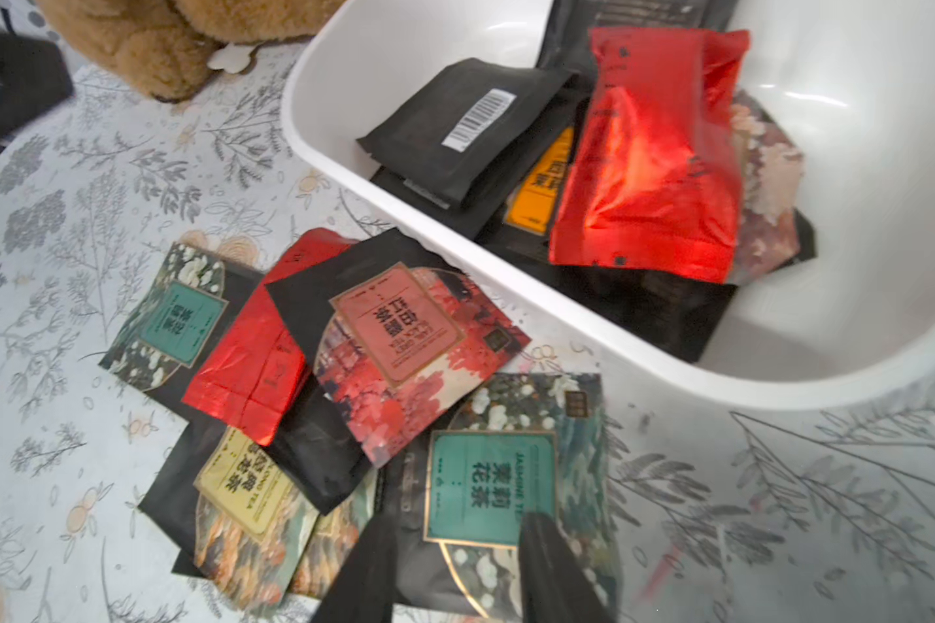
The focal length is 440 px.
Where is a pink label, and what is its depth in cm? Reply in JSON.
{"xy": [405, 331], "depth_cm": 18.3}
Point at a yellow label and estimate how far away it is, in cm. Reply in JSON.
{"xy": [531, 209], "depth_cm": 17.9}
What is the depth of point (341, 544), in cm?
17.2
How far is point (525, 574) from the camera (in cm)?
9.3
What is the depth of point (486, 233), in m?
0.183
